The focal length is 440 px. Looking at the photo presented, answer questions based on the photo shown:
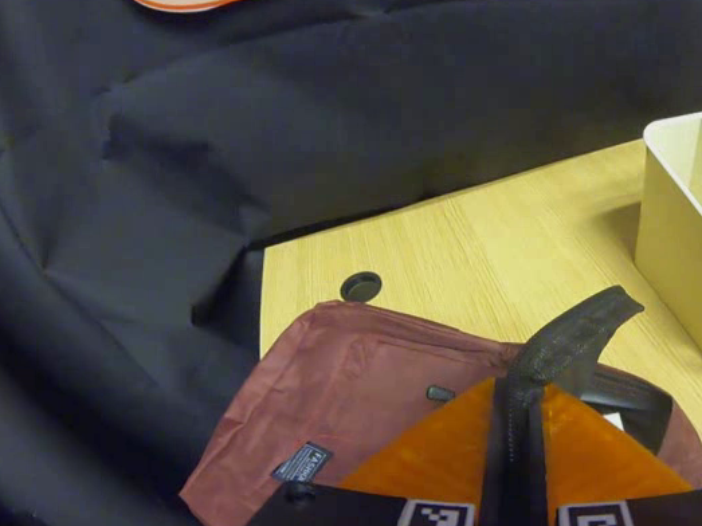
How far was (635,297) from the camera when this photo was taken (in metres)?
0.406

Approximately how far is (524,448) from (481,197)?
55.6 centimetres

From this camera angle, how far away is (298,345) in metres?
0.373

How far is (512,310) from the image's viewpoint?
1.517ft

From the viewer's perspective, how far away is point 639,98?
1.528ft

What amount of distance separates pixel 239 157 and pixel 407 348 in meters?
0.356

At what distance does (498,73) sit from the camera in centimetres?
43.8

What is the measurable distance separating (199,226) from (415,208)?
0.328 metres

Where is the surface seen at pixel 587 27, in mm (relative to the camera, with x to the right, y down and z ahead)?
(255, -317, 374)

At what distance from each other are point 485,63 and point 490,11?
7.5 cm

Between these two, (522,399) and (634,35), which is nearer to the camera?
(522,399)

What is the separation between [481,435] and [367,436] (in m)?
0.218

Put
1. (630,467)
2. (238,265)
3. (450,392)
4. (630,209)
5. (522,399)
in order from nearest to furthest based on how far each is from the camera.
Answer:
1. (630,467)
2. (522,399)
3. (450,392)
4. (630,209)
5. (238,265)

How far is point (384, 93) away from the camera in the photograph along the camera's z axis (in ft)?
1.517

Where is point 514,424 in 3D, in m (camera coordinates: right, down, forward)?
(0.043, 0.054, 0.110)

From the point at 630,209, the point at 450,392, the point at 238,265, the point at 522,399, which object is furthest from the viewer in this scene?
the point at 238,265

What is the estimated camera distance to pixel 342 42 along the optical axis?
406mm

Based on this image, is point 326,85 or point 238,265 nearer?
point 326,85

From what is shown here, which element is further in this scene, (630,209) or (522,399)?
(630,209)

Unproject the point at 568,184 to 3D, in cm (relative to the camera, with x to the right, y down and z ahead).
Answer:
(31.7, -13.1, 56.3)

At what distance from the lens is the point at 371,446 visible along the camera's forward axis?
0.295 meters

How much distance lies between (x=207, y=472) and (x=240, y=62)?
1.458 feet

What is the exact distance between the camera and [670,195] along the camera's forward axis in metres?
0.310
